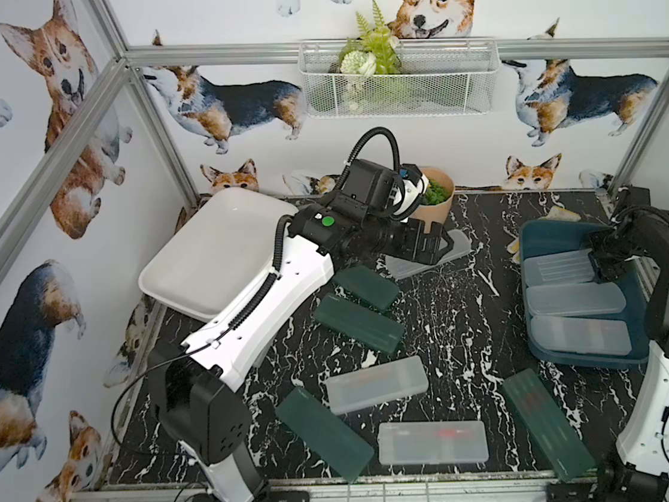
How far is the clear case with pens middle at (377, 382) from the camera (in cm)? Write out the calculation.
Edge pixels: (328, 396), (426, 369)
Physical size: about 20.0 cm
Size in the image = sqrt((426 - 328)^2 + (396 - 369)^2) = 102 px
Focal length: about 450 px
Depth = focal length * physical size / size in the image = 450 * 20.0 / 102 = 88.2 cm
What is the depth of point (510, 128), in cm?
113.2
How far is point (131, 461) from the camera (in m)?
0.814
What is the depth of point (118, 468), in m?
0.807
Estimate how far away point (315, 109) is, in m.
0.923
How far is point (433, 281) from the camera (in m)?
1.064
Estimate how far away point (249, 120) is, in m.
1.103
